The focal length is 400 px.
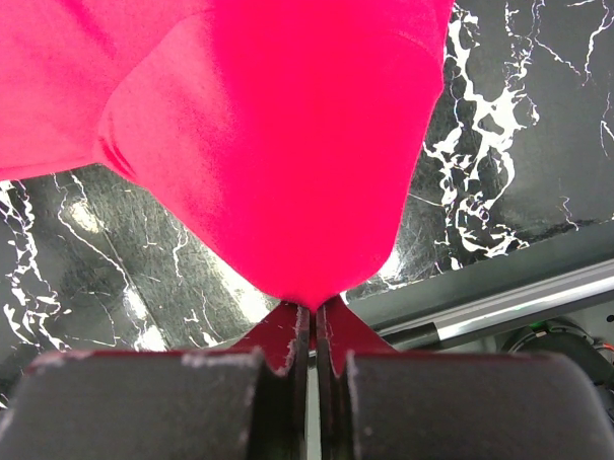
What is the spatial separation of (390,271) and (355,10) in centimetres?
16.6

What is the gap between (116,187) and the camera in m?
0.267

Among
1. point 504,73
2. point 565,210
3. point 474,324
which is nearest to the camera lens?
point 504,73

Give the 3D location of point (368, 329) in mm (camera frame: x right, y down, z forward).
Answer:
(14, 23, 92)

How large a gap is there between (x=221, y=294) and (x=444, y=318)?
6.56 inches

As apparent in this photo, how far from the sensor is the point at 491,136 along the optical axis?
24.6cm

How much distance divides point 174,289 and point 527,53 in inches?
10.92

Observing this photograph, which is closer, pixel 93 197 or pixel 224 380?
pixel 224 380

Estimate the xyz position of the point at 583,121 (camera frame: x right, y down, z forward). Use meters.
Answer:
(0.171, -0.068, 0.240)

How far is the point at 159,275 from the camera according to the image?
0.287 meters

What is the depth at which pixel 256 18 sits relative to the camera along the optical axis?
0.189 meters

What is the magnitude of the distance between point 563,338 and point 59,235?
357mm

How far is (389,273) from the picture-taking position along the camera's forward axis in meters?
0.279

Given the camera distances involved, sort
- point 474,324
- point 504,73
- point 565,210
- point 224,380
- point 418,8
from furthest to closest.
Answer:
point 474,324 → point 565,210 → point 504,73 → point 418,8 → point 224,380

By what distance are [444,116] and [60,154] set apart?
229 millimetres

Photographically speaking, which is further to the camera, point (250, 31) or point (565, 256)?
point (565, 256)

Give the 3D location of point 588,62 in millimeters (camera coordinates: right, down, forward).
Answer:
(167, -100, 229)

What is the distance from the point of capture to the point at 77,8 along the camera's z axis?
0.202 m

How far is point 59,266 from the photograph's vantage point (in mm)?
289

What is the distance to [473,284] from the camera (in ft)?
0.943

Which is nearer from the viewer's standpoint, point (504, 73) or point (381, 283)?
point (504, 73)

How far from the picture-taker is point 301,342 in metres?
0.085

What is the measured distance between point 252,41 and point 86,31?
88 mm
